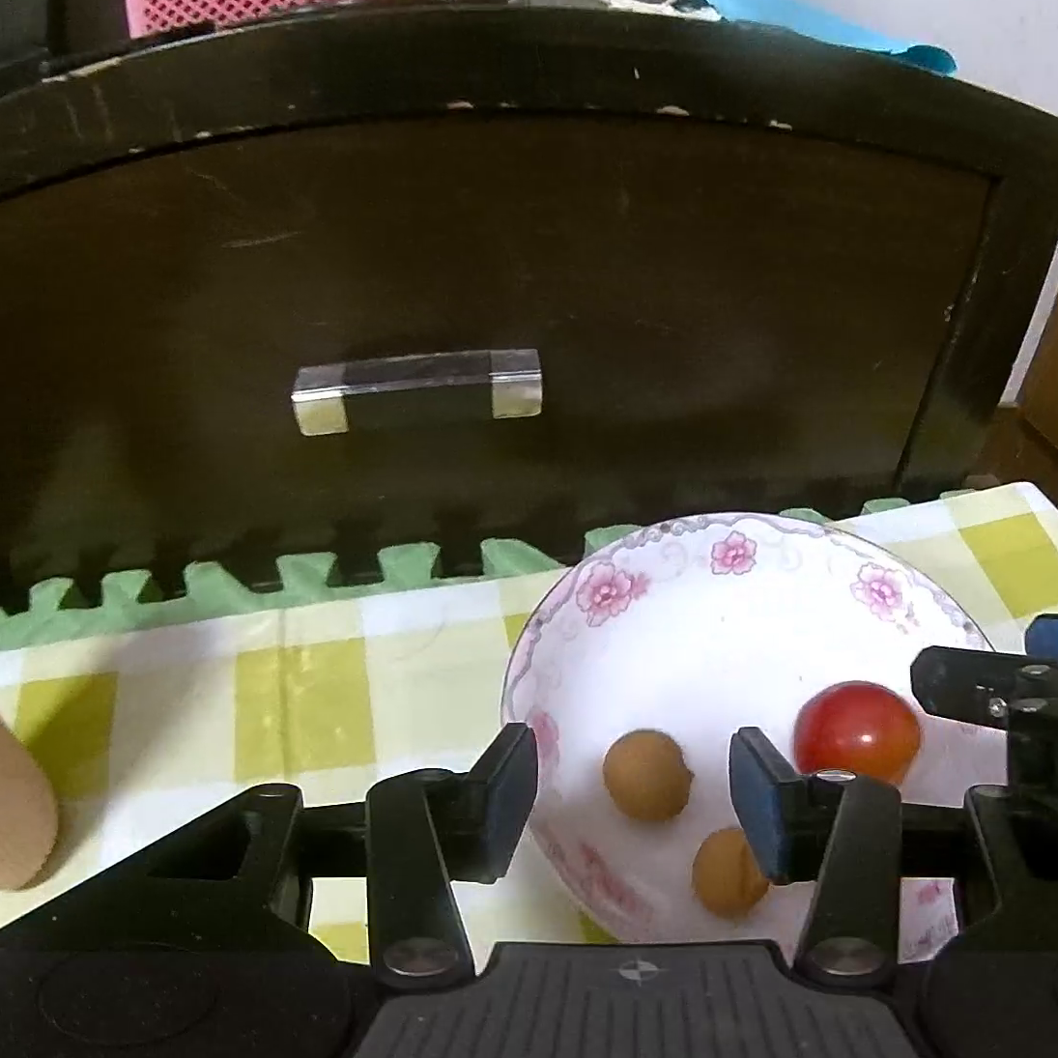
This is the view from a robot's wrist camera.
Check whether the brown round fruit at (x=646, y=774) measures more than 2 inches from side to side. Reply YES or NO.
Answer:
NO
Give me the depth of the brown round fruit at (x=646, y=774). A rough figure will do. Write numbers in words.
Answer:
Nine inches
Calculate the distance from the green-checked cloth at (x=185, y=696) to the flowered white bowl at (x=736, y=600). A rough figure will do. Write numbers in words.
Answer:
Nine inches
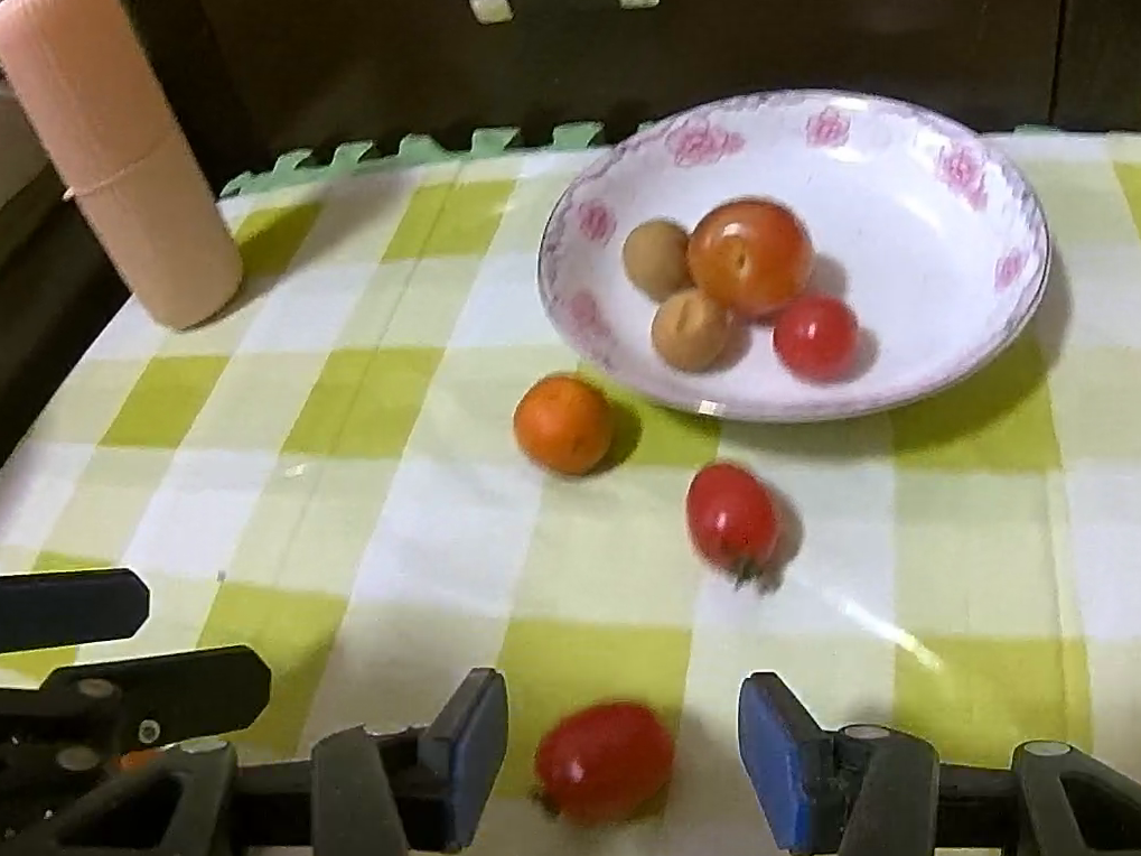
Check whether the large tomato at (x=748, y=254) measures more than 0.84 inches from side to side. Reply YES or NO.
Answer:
YES
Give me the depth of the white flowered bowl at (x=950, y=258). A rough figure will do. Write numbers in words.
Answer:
Eleven inches
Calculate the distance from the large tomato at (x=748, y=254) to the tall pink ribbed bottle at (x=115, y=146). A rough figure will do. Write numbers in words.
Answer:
Ten inches
